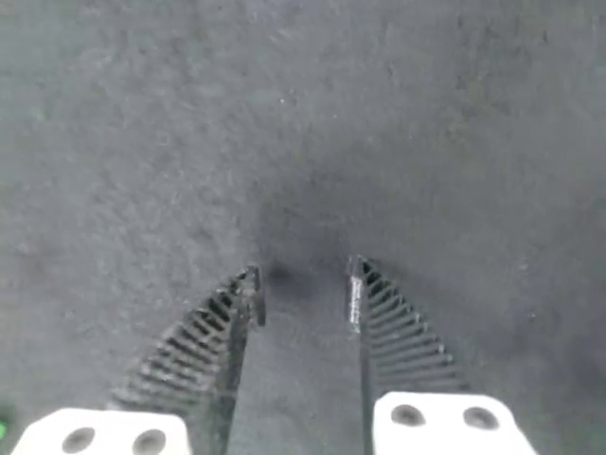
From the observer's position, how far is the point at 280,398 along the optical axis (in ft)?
0.44

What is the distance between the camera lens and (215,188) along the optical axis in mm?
122

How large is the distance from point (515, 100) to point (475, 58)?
0.054 ft

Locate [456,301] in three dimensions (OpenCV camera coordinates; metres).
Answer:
(0.043, 0.023, 0.131)

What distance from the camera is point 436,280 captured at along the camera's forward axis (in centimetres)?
12.9

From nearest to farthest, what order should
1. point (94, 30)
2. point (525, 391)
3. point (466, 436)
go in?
point (466, 436) < point (94, 30) < point (525, 391)

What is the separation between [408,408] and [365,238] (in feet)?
0.19

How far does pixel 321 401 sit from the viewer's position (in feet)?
0.44

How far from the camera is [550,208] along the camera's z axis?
12.7cm

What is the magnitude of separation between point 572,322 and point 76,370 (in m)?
0.15

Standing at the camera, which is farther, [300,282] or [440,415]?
[300,282]

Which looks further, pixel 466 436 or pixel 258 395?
pixel 258 395

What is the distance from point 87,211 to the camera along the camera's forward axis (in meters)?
0.12

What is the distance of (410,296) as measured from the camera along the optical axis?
0.13m

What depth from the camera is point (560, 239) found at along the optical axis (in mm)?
129

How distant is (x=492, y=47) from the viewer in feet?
0.39

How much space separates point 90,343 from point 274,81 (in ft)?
0.31

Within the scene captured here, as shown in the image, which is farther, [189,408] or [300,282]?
[300,282]

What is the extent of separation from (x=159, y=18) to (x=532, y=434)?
0.17 metres

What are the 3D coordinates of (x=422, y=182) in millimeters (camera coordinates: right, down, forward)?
(31, -13, 124)

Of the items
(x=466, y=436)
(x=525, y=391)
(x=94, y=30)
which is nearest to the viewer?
(x=466, y=436)

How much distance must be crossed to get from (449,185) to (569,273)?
4.7 cm

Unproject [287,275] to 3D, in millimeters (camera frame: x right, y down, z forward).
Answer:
(-8, 14, 127)
